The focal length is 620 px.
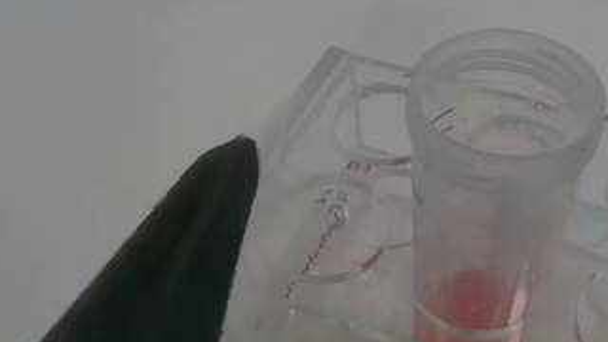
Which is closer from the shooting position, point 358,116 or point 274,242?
point 274,242

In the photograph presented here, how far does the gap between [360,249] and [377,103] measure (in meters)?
0.081

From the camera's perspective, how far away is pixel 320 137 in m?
0.262

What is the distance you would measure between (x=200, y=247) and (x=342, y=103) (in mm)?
189

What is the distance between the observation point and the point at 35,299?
227 millimetres

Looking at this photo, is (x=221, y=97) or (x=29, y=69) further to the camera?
(x=29, y=69)

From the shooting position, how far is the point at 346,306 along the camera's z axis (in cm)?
20.2

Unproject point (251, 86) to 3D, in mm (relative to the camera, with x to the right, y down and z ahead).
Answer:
(-23, -38, 292)

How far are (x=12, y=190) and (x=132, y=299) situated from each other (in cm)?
20.2

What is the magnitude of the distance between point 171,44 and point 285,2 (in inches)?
2.48

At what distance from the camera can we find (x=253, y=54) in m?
0.307

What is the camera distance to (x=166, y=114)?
28.5cm

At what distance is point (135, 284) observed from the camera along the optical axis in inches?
3.43

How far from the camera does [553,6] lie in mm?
306

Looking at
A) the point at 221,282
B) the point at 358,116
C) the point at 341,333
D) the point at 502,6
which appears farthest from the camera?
the point at 502,6

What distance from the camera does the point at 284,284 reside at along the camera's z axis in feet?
0.707

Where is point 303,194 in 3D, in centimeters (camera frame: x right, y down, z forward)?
(0.0, 0.9, 24.3)

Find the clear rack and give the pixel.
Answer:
[325, 255]
